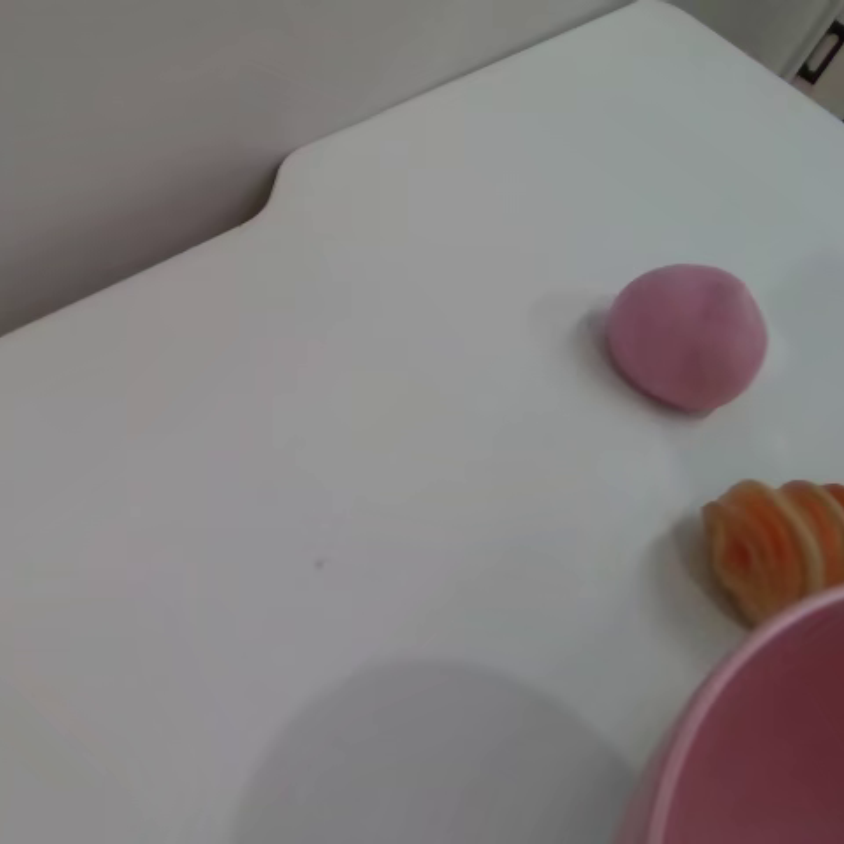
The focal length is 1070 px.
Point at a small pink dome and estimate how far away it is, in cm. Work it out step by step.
Location: (686, 329)
Edges: (611, 309), (763, 360)
Apparent size = sqrt((763 - 611)^2 + (360 - 309)^2) = 160 px
Real size ≈ 6.6 cm
Distance from the camera = focal length * real size / apparent size = 1070 * 6.6 / 160 = 44.1 cm
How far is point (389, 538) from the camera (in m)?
0.377
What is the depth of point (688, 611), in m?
0.399
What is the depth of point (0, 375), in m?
0.369
